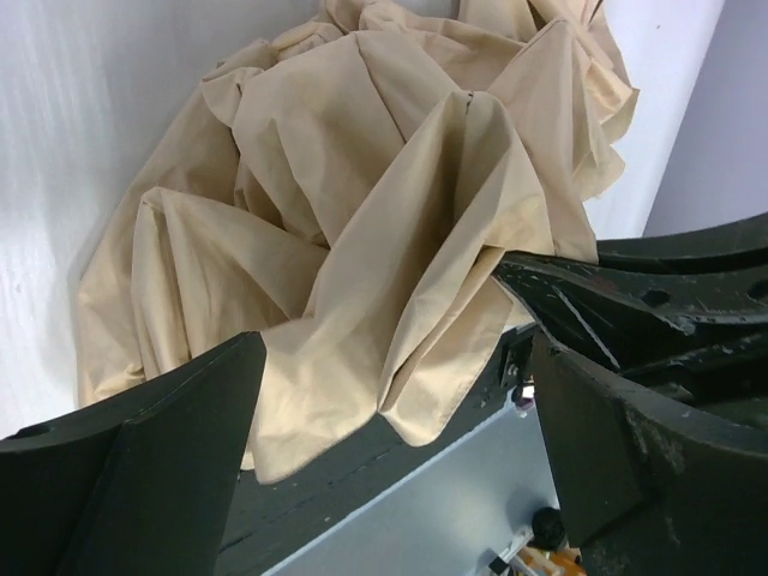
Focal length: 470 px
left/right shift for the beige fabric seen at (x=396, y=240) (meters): right: 0.001
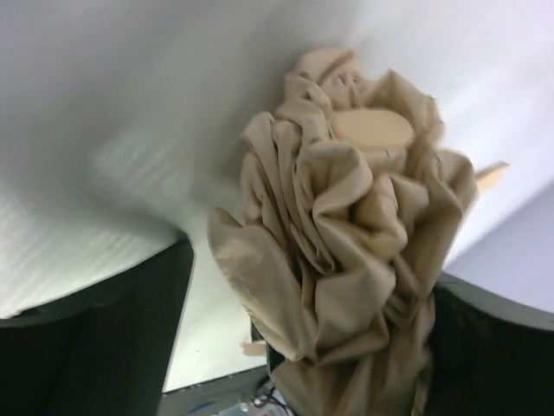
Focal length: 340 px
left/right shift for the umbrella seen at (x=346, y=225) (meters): right: 0.017
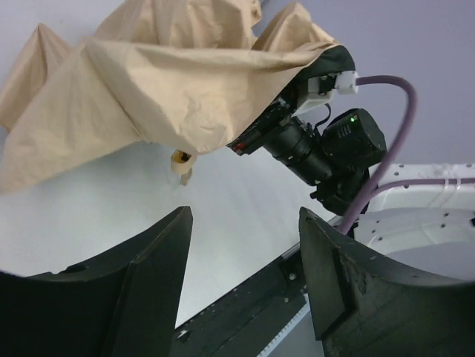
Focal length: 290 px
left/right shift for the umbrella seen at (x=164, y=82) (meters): left: 0.070
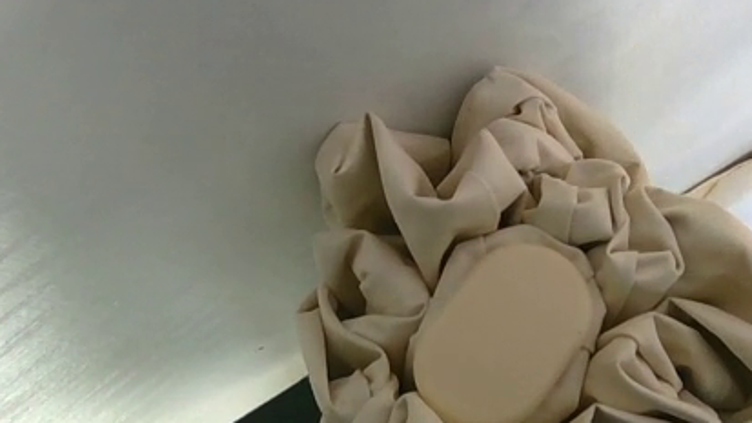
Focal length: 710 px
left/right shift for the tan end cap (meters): right: 0.004
